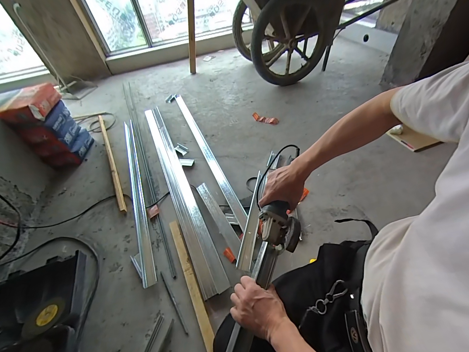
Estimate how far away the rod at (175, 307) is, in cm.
70.2
